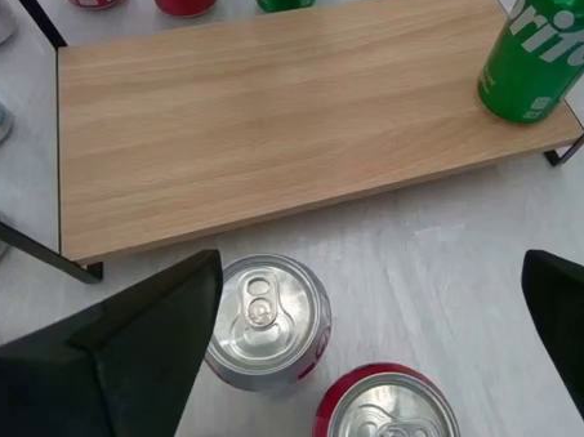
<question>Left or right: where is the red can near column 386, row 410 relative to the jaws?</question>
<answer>right</answer>
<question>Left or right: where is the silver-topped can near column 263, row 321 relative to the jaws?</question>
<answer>left</answer>
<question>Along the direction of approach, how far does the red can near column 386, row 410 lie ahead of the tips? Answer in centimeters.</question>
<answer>3.8 cm</answer>
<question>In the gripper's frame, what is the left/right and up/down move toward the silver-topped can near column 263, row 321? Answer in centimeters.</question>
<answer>left 4.1 cm, then down 5.8 cm</answer>
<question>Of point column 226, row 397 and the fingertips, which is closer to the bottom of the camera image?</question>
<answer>point column 226, row 397</answer>
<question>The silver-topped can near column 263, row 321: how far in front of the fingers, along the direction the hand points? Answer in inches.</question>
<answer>2.3 in</answer>
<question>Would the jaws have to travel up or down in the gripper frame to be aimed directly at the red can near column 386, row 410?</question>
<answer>down</answer>
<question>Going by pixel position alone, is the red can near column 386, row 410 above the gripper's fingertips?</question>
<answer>no</answer>
